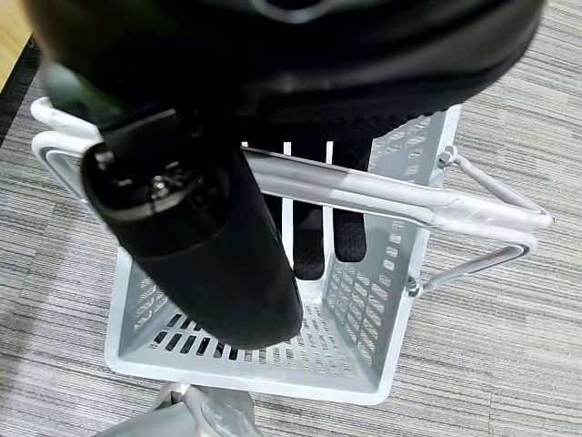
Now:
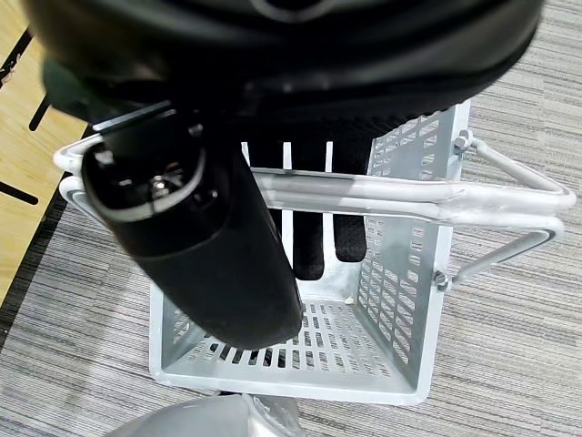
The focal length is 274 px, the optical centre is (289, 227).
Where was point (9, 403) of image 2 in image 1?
out of view
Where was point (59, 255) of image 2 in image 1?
out of view
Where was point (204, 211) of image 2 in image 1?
on the gripper
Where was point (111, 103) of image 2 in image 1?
on the gripper
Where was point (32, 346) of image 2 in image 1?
out of view
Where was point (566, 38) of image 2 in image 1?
hidden
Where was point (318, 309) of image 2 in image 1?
hidden
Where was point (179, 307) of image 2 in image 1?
on the gripper
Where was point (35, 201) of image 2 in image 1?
out of view
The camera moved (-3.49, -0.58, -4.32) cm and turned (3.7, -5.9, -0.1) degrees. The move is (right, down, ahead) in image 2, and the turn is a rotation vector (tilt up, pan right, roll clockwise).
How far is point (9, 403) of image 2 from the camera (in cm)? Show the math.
Same point in image 1: out of view, so can't triangulate
Depth ≈ 58.9 cm
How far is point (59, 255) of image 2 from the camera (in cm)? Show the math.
Same point in image 1: out of view, so can't triangulate
Depth ≈ 68.4 cm
